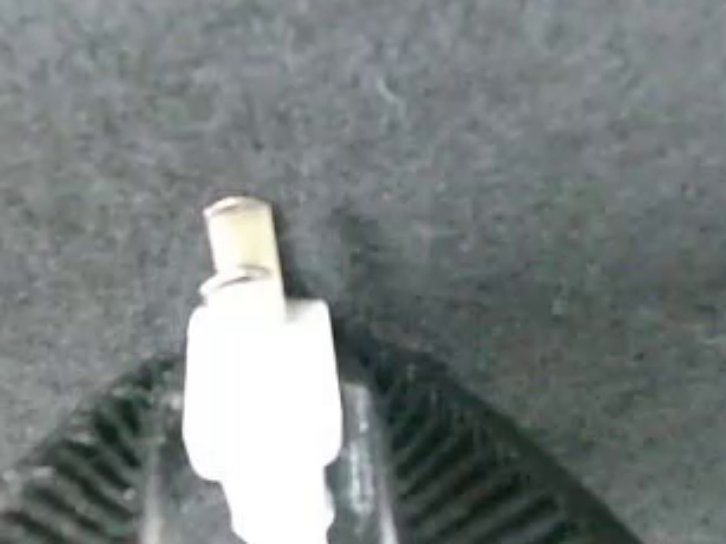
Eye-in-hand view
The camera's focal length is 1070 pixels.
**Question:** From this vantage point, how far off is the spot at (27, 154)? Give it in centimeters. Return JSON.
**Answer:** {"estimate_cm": 12.8}

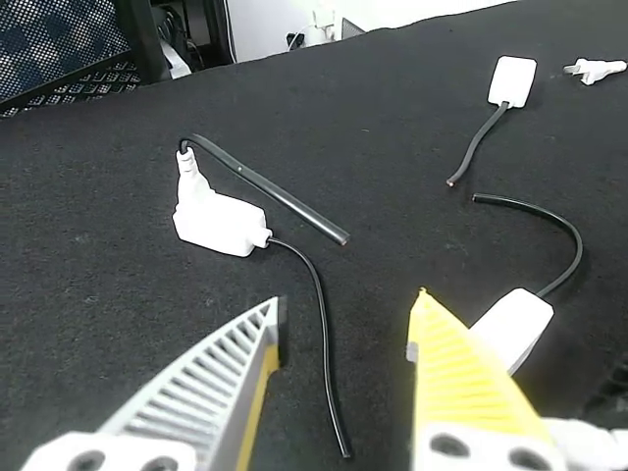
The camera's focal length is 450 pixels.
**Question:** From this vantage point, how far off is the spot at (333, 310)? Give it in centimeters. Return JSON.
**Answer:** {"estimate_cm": 23.1}

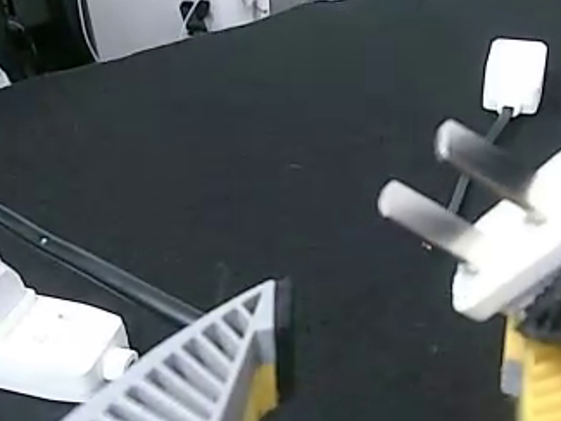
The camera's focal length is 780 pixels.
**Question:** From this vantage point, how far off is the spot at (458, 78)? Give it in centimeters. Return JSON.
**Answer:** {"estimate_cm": 46.7}

